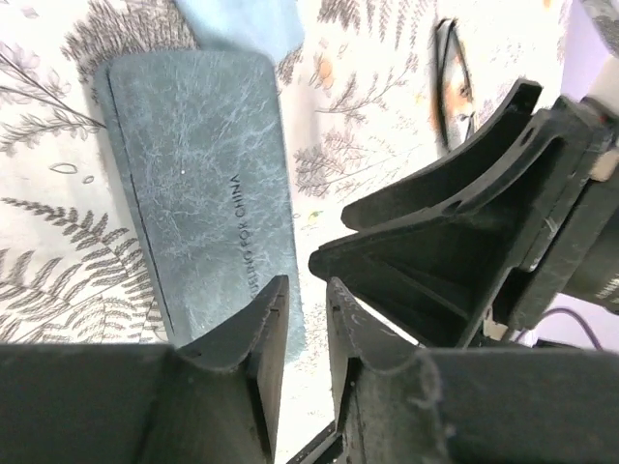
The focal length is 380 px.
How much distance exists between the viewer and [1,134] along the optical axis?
0.131 metres

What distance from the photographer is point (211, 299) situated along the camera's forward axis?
16.4 cm

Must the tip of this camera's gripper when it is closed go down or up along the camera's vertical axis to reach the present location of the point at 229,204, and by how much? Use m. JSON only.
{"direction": "up", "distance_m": 0.033}

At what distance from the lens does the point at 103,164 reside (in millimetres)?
156

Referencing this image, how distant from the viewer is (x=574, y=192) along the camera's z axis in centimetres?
11.5

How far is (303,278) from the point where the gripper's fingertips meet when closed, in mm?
105

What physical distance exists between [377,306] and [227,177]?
8.9 cm

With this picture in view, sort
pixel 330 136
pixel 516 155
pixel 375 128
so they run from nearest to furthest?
pixel 516 155 → pixel 330 136 → pixel 375 128

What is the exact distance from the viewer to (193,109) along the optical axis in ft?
0.464

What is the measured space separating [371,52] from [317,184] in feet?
0.329

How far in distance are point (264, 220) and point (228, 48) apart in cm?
8.8

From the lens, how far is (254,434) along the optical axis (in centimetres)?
6.7

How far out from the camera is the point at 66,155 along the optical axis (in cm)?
14.6

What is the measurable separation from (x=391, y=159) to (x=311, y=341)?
0.153 m

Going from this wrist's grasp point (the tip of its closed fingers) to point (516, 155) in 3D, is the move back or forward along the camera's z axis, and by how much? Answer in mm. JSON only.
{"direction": "back", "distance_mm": 30}

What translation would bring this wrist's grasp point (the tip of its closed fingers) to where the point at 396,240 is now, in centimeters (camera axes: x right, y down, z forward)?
(3.8, -1.7, 1.0)

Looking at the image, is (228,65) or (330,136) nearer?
(228,65)

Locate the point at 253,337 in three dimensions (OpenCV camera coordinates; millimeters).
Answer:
(-13, 23, 86)

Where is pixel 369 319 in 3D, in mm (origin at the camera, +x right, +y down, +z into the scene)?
(16, 22, 99)

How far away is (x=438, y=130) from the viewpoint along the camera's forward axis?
1.126 feet

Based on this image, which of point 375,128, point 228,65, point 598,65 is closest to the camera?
point 228,65

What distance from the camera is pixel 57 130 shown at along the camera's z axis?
5.59 inches

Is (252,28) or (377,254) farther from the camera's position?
(252,28)

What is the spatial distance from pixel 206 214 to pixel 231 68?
0.059 metres

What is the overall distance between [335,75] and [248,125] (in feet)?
0.346

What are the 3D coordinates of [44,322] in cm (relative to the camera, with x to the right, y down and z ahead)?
(-10.8, 3.5, 15.2)

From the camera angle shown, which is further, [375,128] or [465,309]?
[375,128]
